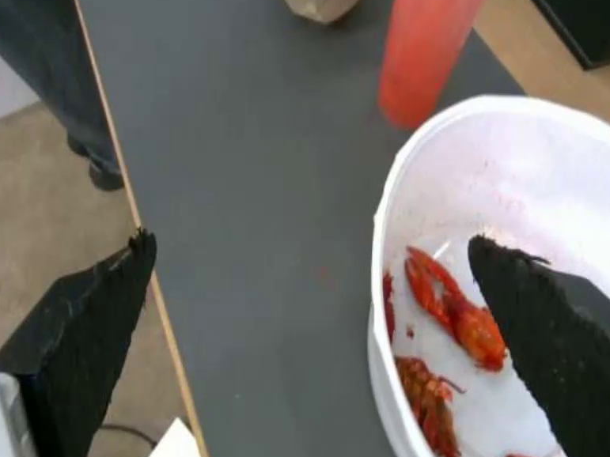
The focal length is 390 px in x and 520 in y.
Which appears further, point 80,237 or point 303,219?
point 80,237

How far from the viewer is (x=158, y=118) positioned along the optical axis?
0.36 metres

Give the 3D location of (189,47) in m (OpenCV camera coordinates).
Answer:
(-0.121, -0.141, 0.399)

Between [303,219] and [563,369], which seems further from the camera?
[303,219]

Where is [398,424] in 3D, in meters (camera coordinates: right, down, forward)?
(0.054, 0.085, 0.222)

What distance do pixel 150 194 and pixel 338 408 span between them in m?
0.20

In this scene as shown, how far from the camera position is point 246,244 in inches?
12.47

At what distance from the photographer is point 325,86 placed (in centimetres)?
39.9

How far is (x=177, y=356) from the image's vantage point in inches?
10.83

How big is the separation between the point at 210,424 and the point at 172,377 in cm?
75.4

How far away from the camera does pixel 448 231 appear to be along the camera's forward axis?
0.34 metres

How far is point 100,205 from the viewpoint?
1154 mm

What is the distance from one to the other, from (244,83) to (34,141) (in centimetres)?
117.8

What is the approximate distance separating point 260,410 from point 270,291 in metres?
0.07

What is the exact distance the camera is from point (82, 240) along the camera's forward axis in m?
1.10

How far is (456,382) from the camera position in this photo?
0.939ft

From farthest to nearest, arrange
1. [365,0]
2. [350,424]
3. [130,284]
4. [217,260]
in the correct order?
[365,0] → [217,260] → [350,424] → [130,284]

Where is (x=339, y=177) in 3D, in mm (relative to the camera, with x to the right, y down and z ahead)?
(31, -35, 355)

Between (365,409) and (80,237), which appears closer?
(365,409)

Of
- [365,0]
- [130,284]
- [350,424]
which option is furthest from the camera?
[365,0]

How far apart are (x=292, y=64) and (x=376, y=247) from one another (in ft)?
0.78

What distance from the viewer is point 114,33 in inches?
15.58

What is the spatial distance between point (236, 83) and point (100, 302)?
12.71 inches
